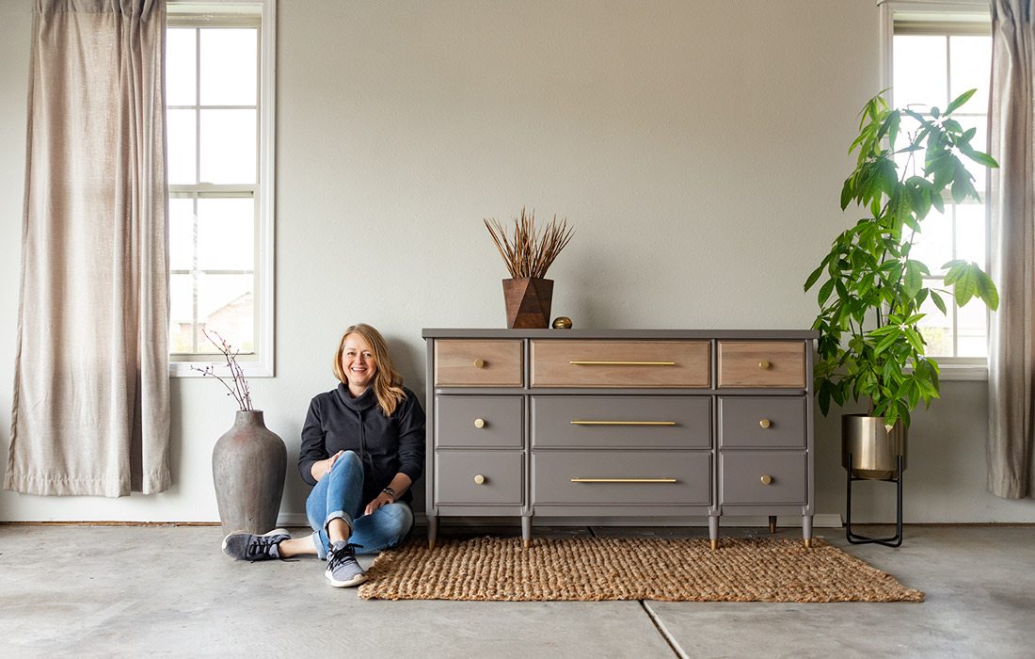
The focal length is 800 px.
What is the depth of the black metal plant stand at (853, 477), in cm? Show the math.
Edge pixels: (898, 456), (896, 548)
Real size ≈ 37.7 cm
Size in pixels = √((898 - 896)² + (548 - 456)²) = 92 px
Distance from the camera = focal length · real size / size in pixels = 800 · 37.7 / 92 = 327.8 cm
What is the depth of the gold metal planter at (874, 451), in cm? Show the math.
Edge pixels: (867, 414), (867, 480)
Real size ≈ 26.3 cm
Size in pixels = 480 - 414 = 66 px
Distance from the camera = focal length · real size / size in pixels = 800 · 26.3 / 66 = 318.8 cm
